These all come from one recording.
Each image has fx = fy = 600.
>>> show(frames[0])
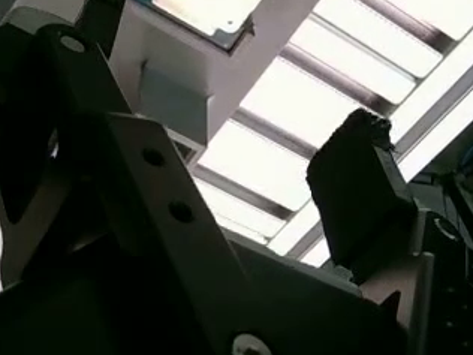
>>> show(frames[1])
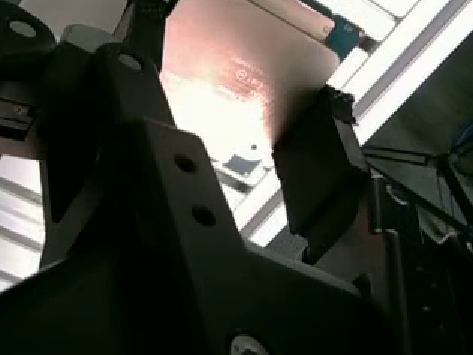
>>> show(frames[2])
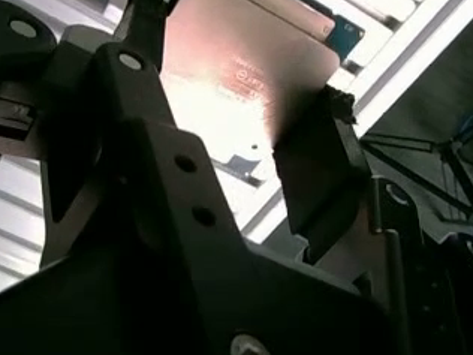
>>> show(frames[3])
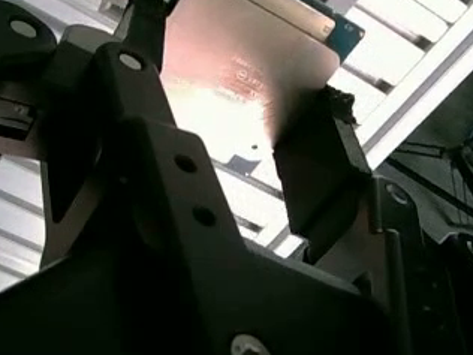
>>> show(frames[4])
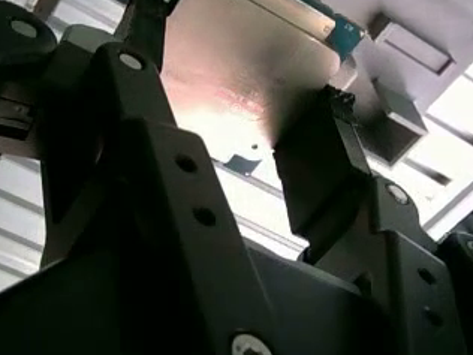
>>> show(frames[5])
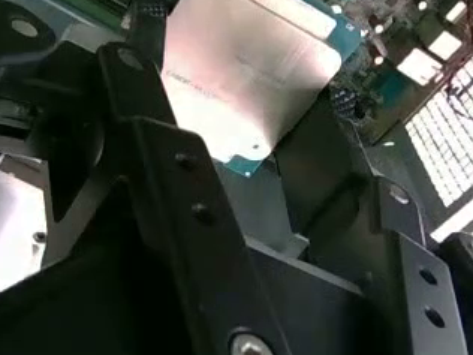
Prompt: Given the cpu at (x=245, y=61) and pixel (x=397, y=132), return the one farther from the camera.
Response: Pixel (x=397, y=132)

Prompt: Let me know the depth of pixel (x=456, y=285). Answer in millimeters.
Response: 112mm

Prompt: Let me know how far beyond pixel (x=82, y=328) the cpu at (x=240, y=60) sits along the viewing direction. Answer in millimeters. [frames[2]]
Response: 79mm

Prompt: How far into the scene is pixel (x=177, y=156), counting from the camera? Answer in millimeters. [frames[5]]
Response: 88mm

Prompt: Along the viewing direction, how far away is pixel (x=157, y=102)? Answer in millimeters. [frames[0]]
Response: 243mm

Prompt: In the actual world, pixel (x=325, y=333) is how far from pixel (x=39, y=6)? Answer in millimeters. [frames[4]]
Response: 326mm

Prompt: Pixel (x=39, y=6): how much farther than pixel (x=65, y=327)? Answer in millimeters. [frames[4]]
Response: 285mm

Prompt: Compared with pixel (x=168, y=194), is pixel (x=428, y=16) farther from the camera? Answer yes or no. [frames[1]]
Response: Yes

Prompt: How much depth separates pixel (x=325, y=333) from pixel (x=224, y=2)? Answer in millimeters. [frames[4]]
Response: 48mm

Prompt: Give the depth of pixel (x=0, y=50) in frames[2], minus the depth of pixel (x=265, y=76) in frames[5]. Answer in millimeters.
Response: -50mm

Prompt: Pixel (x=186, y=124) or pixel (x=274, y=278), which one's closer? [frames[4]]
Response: Pixel (x=274, y=278)

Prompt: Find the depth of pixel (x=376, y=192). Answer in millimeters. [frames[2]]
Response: 120mm

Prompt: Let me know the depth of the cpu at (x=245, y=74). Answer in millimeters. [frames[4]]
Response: 142mm

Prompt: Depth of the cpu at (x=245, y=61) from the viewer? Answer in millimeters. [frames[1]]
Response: 142mm

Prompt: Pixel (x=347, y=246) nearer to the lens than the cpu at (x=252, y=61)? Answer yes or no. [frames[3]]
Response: Yes

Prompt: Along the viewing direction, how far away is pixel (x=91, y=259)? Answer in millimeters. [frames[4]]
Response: 76mm

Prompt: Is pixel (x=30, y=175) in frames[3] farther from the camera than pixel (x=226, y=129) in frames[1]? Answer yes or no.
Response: Yes

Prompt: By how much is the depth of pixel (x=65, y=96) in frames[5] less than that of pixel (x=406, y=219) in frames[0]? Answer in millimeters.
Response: 25mm

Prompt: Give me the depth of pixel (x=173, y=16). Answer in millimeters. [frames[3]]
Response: 134mm

